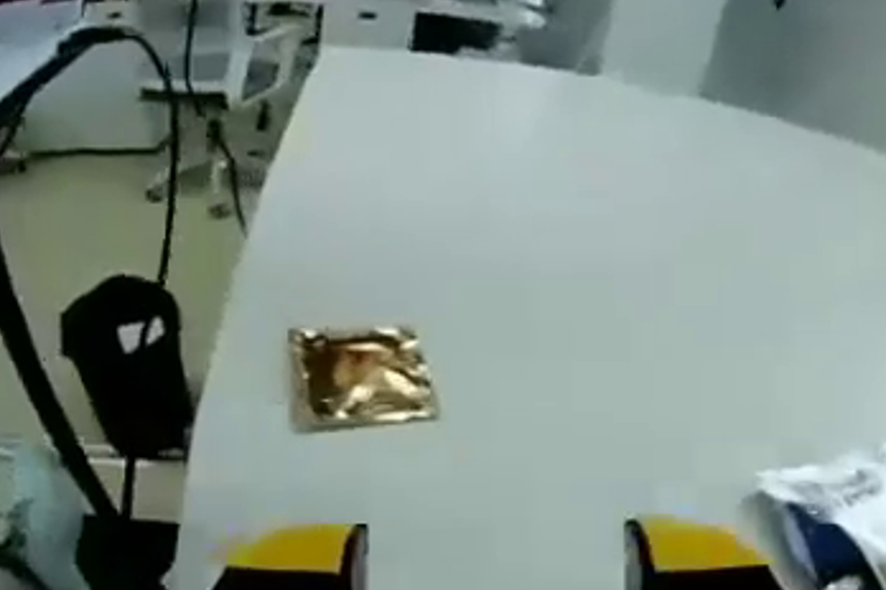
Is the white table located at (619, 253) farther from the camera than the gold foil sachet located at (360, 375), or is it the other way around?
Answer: The white table.
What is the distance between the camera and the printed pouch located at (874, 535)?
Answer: 18.4 cm.
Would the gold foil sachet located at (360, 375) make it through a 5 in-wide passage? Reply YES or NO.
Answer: YES.
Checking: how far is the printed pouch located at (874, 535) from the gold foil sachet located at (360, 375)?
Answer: 25.3 cm.
